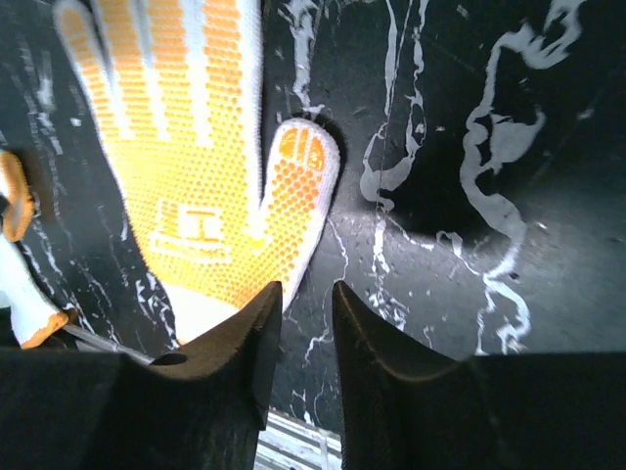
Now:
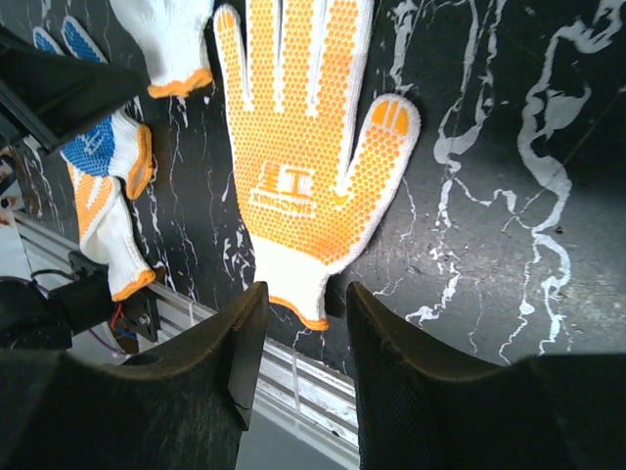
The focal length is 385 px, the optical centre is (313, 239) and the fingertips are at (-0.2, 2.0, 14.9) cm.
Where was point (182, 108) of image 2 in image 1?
[50, 132]
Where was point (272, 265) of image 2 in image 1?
[192, 314]
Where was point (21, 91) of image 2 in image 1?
out of view
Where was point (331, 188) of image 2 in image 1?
[243, 230]
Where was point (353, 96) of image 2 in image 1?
[252, 122]
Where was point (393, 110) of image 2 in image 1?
[304, 140]
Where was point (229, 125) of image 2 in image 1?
[108, 156]
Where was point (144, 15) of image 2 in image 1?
out of view
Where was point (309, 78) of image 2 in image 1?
[193, 99]
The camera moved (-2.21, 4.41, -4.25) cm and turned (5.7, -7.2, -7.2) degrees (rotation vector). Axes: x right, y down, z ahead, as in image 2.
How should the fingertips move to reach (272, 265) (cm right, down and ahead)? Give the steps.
Match in image 1: (192, 314)
Lens distortion: small
Without the rotation = (192, 314) rotated by (-5.7, 7.2, 7.2) degrees = (231, 339)
Shift in y = 339 − 265 = 74 px
Pixels from centre = 339 − 239 = 100 px
Depth = (focal length × move down − pixels from centre × move ahead) ÷ shift = (385 × 4.41 − 100 × (-4.25)) ÷ 74 = (1697.85 − (-425)) ÷ 74 = 2122.85 ÷ 74 = 28.7 cm
Right of the camera = (x − centre x) × depth ÷ focal length = (272 − 313) × 28.7 ÷ 385 = -3.1 cm
Down from the camera = (y − centre y) × depth ÷ focal length = (265 − 239) × 28.7 ÷ 385 = 1.9 cm
From the fingertips = (right, down, depth) − fingertips = (-3.1, 1.9, 28.7) − (-0.2, 2.0, 14.9) = (-2.9, -0.1, 13.8) cm
Is that point where the fingertips would close? no
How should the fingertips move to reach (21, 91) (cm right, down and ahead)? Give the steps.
Match in image 1: out of view, so can't triangulate
Estimated depth ≈ 25.8 cm
Right of the camera ≈ -19.9 cm
Down from the camera ≈ -10.0 cm
From the fingertips = (right, down, depth) − fingertips = (-19.9, -10.0, 25.8) − (-0.2, 2.0, 14.9) = (-19.7, -12.0, 10.9) cm
Is that point where the fingertips would close? no
